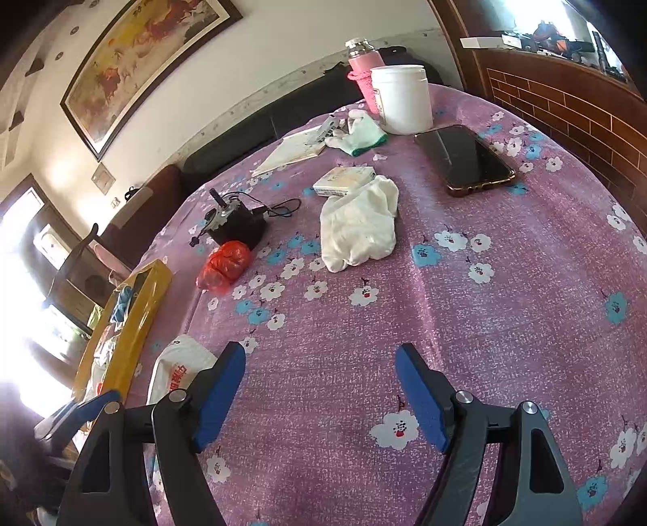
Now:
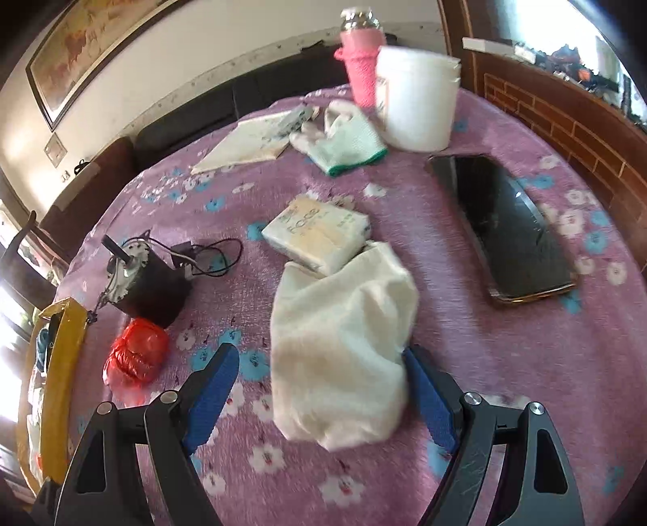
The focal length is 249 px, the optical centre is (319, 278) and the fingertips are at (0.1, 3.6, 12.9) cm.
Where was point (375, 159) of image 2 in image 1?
[380, 142]
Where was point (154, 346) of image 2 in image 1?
[242, 254]
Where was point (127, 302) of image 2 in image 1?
[223, 232]
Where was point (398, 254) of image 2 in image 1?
[390, 178]
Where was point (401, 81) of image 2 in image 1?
[387, 89]
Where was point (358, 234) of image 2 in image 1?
[368, 175]
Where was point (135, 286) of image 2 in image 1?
[230, 220]
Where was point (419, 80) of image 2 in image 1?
[399, 85]
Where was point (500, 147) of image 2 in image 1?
[466, 117]
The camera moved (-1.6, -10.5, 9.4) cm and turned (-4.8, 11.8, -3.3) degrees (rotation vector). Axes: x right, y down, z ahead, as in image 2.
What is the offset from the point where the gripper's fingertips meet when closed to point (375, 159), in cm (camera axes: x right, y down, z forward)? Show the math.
Match in image 1: (380, 142)
Lens distortion: too large to triangulate
Depth by eye: about 21.3 cm
Right of the camera: about 5.3 cm
Down from the camera: about -11.4 cm
From the fingertips = (right, down, depth) - fingertips = (5.3, -11.4, 21.3) - (0.1, 3.6, 12.9) = (5.2, -15.0, 8.4) cm
Between the fingers? no
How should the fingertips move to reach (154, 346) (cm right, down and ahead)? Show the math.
Match in image 1: (242, 254)
Lens distortion: too large to triangulate
Depth by eye: about 14.7 cm
Right of the camera: about -12.1 cm
Down from the camera: about 4.9 cm
From the fingertips = (right, down, depth) - fingertips = (-12.1, 4.9, 14.7) - (0.1, 3.6, 12.9) = (-12.2, 1.3, 1.8) cm
Between the fingers? no
